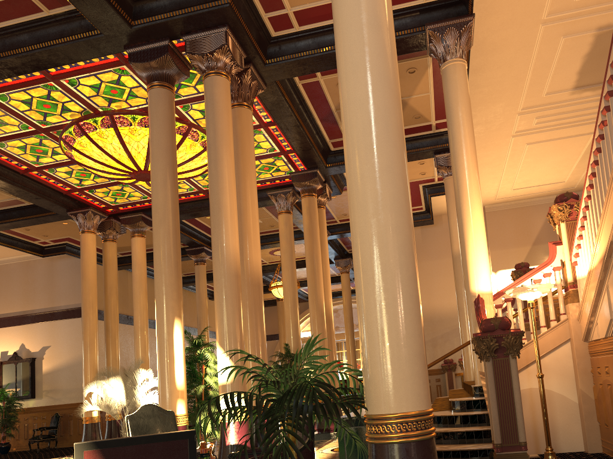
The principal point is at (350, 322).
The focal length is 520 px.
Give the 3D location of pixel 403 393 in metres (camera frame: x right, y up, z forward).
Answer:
(0.28, -0.36, 2.61)

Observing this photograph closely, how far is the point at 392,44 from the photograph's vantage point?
292cm

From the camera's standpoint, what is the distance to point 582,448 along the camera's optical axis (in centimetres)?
647

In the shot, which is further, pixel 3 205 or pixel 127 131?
pixel 3 205

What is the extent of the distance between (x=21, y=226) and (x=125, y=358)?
6.36 m

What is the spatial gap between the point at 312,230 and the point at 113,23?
567 cm

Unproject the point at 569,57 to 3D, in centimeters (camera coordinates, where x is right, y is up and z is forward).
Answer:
(375, 455, 893)

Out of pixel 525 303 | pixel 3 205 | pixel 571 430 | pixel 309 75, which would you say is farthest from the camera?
pixel 3 205

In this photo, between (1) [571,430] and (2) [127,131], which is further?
(2) [127,131]

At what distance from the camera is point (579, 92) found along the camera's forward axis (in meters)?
10.2

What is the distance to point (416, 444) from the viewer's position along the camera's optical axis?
259 cm

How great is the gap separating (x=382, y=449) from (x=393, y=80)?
1992 mm

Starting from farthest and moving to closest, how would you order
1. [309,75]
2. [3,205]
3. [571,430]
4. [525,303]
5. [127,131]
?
[3,205], [525,303], [127,131], [309,75], [571,430]

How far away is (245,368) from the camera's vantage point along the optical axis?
9.94ft

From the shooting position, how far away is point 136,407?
12.8 meters

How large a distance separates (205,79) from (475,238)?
4199mm

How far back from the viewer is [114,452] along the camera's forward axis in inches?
114

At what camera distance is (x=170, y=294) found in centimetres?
673

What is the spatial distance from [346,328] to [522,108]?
10.8 metres

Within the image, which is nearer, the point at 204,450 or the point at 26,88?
the point at 204,450

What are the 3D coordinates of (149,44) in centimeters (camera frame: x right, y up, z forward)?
(-271, 372, 697)

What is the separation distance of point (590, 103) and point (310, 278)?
6742 millimetres

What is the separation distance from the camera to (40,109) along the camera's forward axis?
28.8 ft
